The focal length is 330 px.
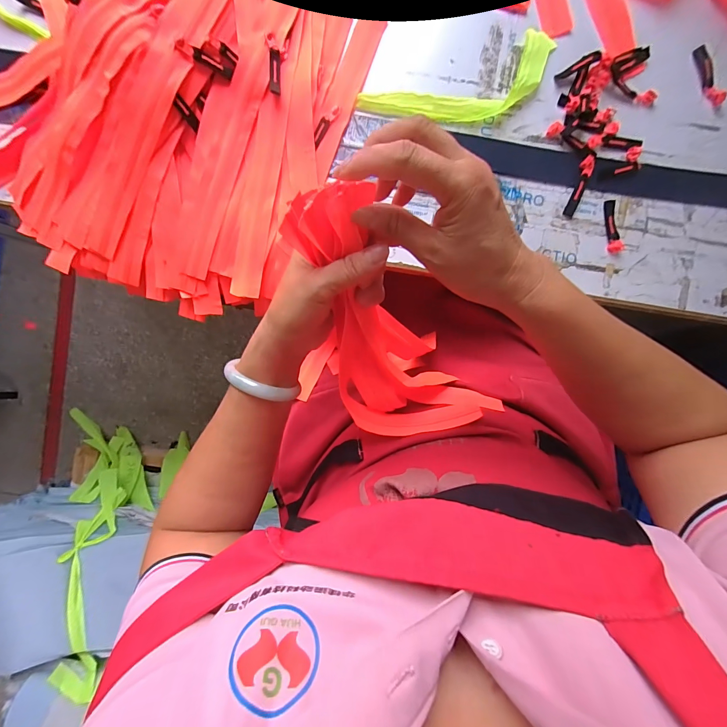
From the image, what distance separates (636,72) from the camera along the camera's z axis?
37.8cm

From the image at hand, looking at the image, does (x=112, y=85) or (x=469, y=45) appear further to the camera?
(x=469, y=45)

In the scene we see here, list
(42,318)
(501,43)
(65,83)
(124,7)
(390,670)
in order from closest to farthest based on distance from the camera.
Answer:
(390,670)
(124,7)
(65,83)
(501,43)
(42,318)

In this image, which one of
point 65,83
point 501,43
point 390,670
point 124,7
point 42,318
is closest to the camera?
point 390,670

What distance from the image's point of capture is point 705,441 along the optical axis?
251mm

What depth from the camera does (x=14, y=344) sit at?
110.5 cm

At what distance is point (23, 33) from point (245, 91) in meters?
0.28

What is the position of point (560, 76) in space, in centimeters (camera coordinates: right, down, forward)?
(23.0, -33.5, 38.1)

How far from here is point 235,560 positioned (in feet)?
0.77

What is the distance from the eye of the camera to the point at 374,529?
0.727ft

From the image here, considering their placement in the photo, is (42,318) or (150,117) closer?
(150,117)

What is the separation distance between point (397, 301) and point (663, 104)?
388mm

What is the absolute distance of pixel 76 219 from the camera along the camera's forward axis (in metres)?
0.37

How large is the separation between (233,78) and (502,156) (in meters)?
0.31

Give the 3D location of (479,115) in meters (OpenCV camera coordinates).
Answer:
(0.134, -0.289, 0.379)

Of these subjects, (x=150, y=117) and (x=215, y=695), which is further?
(x=150, y=117)

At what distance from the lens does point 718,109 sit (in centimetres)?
38.0

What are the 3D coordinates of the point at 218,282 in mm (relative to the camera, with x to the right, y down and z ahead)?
(-176, -98, 395)

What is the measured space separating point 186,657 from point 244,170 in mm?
427

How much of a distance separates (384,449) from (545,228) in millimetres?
323

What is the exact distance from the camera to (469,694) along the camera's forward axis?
164 mm

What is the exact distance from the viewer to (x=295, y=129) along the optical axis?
36.8cm

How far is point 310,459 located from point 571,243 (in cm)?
41.4
